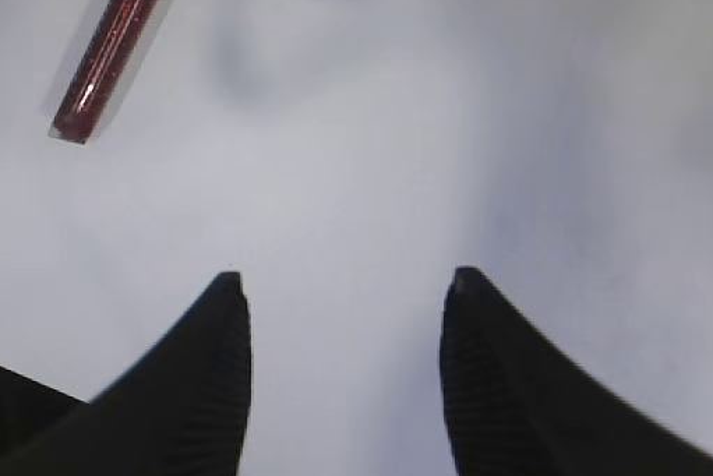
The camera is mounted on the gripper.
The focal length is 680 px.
Query: Gripper needs to go left or right to reach the red glue at pixel (130, 10)? Use a full sentence.
Result: The red glue at pixel (130, 10) lies to the gripper's left.
Query: How far ahead of the fingertips, along the approach axis, is the red glue at pixel (130, 10)? Use a full sentence.
Result: The remaining forward travel before the fingers are even with the red glue at pixel (130, 10) is 149 mm.
